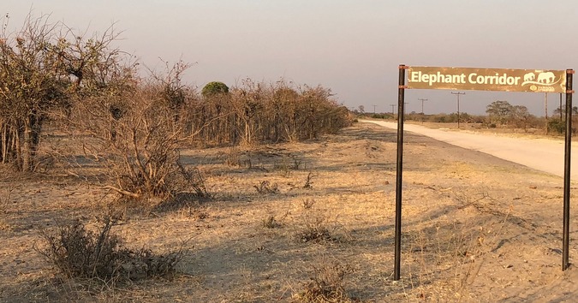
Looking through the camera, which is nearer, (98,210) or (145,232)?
(145,232)

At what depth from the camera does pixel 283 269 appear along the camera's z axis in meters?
5.38

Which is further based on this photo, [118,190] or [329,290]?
[118,190]

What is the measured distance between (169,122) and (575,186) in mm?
9906

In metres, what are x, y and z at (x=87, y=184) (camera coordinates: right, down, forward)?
(-3.32, 0.54, 8.70)

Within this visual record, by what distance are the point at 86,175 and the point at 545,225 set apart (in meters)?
7.36

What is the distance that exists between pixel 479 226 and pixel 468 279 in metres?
2.45

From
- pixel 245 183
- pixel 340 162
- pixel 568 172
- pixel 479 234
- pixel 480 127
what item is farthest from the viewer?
pixel 480 127

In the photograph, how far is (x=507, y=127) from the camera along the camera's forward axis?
63.3 metres

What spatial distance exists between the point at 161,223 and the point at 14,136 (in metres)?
7.24

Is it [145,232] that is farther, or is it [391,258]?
[145,232]

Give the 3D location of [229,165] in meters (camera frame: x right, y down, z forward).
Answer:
(-1.75, 0.42, 15.67)

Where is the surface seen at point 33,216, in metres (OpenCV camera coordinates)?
(-3.80, 0.96, 7.85)

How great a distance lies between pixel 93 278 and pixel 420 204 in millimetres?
6180

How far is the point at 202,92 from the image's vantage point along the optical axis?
102 feet

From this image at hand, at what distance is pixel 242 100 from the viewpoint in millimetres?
23938

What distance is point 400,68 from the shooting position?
16.0 ft

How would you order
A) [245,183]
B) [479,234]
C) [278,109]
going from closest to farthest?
1. [479,234]
2. [245,183]
3. [278,109]

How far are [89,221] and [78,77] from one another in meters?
6.32

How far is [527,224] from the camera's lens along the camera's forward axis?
7.50 meters

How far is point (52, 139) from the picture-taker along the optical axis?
43.3 ft

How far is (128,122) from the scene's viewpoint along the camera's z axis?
8.46 meters

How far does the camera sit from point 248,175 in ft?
45.0
